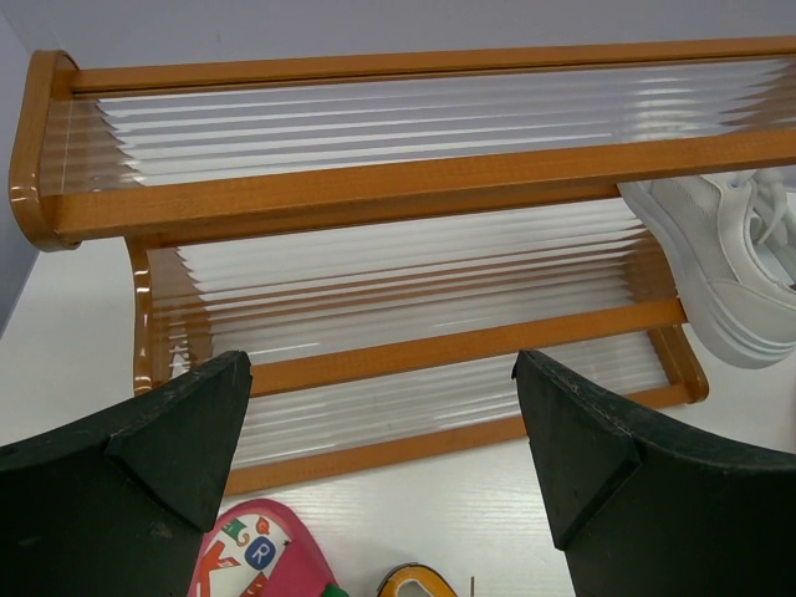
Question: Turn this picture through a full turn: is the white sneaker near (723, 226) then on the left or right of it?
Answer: Right

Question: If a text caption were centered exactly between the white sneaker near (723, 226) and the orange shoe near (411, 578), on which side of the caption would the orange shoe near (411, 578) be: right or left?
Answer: Left

